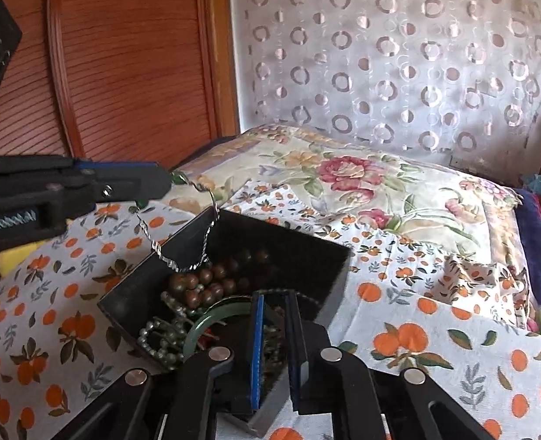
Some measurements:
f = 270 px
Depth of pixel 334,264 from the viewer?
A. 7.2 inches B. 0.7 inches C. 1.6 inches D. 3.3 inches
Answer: A. 7.2 inches
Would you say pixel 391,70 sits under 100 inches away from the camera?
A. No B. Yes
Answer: B. Yes
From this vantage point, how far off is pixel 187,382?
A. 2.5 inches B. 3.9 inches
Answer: A. 2.5 inches
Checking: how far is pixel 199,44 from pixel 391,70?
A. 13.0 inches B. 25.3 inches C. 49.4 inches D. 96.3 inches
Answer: C. 49.4 inches
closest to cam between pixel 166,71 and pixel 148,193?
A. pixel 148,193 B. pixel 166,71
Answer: A. pixel 148,193
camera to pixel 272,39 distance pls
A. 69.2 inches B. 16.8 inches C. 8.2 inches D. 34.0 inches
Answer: A. 69.2 inches
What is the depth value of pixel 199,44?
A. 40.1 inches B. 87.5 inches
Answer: A. 40.1 inches
